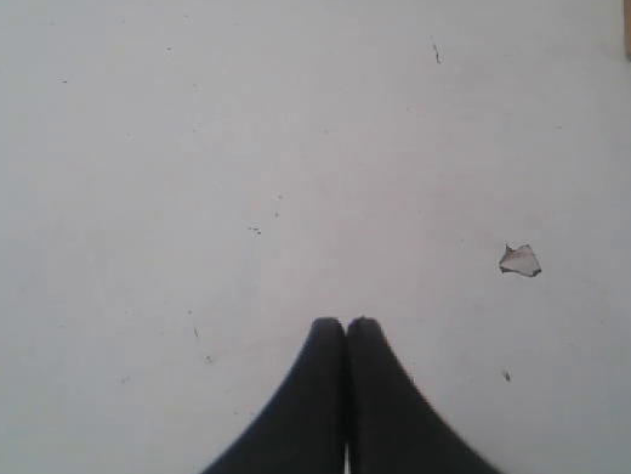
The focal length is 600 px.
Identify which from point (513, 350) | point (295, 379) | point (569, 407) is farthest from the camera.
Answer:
point (513, 350)

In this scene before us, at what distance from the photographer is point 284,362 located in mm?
271

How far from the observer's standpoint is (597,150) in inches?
14.74

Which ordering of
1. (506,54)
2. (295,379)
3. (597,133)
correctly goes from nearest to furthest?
1. (295,379)
2. (597,133)
3. (506,54)

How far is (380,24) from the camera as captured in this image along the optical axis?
498 millimetres

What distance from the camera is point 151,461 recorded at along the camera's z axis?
0.241 m

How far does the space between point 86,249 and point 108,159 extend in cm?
7.6

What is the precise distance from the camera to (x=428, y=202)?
343 mm

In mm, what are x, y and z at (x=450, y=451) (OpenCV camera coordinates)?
(16, 26, 74)

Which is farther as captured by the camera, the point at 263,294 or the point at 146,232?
the point at 146,232

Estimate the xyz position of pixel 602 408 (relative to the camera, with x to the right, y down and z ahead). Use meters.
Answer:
(0.120, 0.071, 0.252)

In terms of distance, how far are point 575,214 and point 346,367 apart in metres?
0.280

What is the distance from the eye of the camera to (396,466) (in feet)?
0.231

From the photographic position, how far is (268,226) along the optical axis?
0.331 meters

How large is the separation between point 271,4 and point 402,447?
51.2 centimetres

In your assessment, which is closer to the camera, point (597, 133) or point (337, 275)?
point (337, 275)

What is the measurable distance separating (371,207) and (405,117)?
0.095 meters

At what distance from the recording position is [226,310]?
0.954ft

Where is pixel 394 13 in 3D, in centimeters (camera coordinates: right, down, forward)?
(6.9, -19.5, 51.2)

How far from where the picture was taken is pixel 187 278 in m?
0.305

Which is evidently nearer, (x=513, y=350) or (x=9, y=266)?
(x=513, y=350)

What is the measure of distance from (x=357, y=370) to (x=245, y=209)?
0.252 meters

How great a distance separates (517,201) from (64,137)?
286 mm
